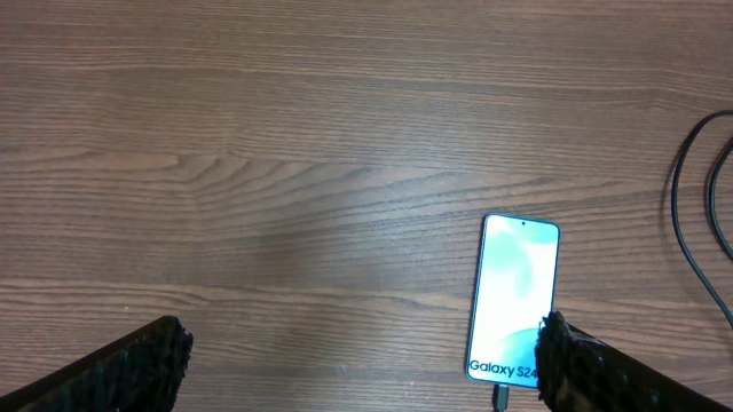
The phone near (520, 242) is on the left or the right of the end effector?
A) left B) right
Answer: B
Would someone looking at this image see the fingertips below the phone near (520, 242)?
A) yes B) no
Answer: A
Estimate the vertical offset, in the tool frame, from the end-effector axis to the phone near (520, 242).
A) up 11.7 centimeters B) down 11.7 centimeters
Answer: B
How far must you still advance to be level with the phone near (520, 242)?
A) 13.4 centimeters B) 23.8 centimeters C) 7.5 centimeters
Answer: B
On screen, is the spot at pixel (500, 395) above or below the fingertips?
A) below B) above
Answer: A
